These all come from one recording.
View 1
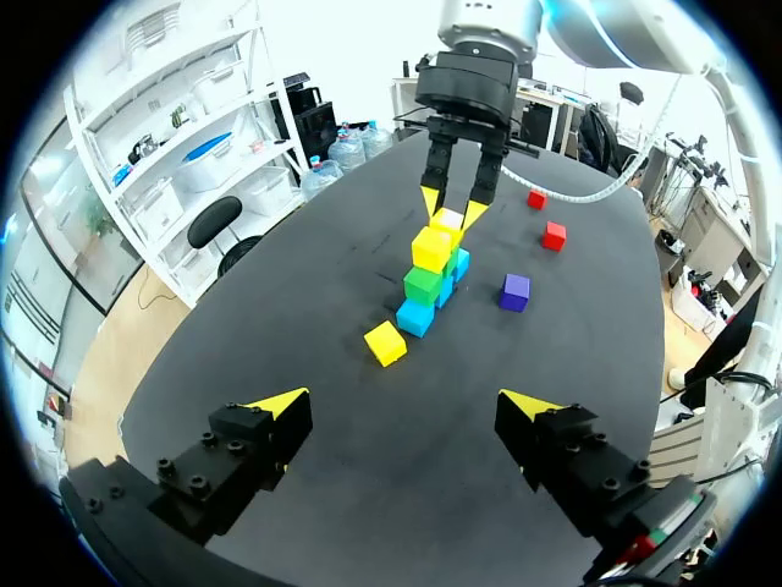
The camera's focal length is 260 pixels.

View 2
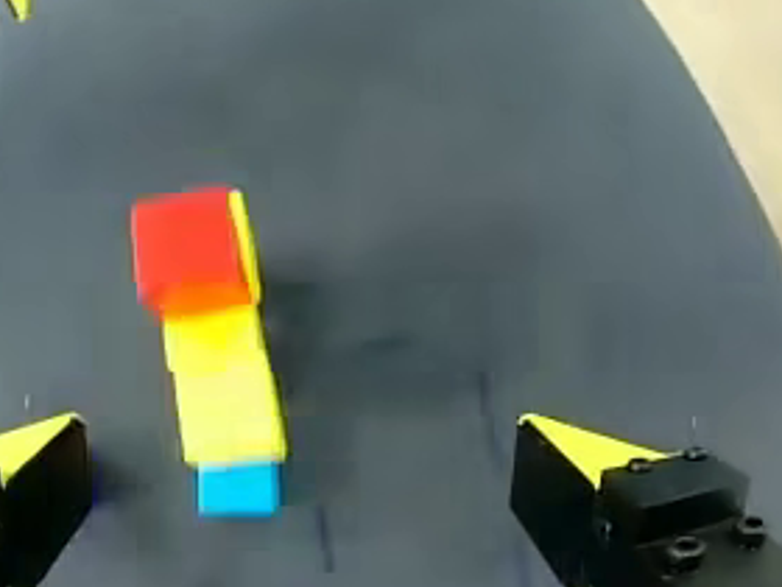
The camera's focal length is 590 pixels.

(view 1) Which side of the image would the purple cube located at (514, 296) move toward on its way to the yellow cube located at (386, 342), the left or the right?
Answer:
Left
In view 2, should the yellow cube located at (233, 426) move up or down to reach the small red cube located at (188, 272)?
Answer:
Up
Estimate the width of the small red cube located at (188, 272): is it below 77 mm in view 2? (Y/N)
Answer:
Y
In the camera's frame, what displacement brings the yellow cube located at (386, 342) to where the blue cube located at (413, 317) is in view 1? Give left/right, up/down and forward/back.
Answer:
Right by 27 mm, up by 25 mm and forward by 12 mm
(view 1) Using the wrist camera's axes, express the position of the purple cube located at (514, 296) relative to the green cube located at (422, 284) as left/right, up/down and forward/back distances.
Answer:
Right by 108 mm, down by 11 mm and forward by 21 mm
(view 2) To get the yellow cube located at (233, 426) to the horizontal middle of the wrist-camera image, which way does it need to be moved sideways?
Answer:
Right
